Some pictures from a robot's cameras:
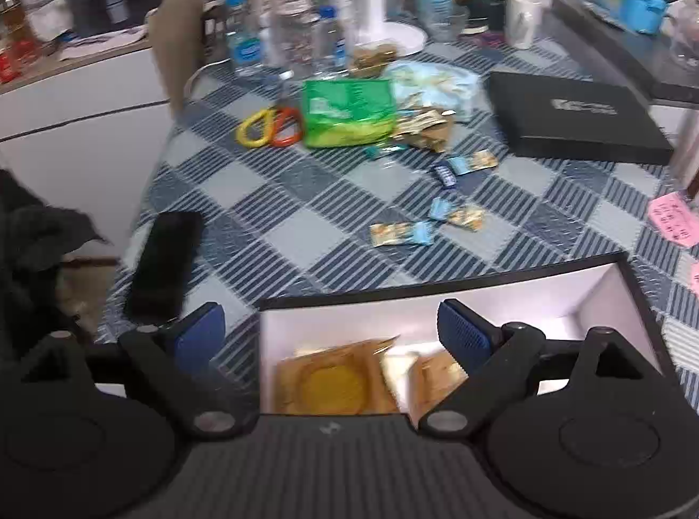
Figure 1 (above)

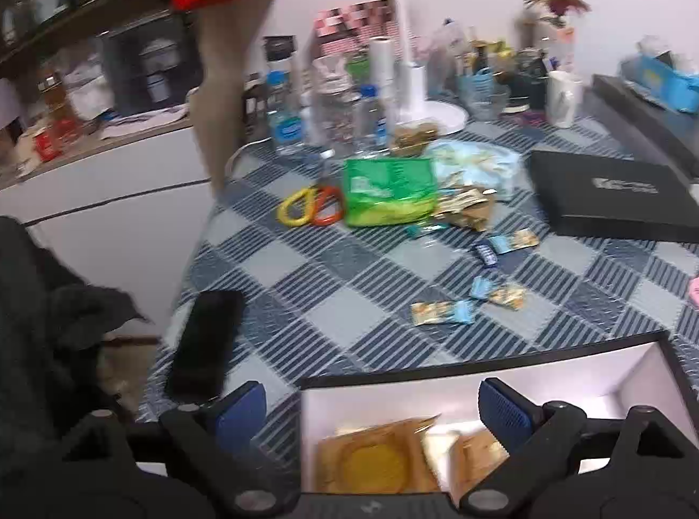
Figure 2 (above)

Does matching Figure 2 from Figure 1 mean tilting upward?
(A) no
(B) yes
B
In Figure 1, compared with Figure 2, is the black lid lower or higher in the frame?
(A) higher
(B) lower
A
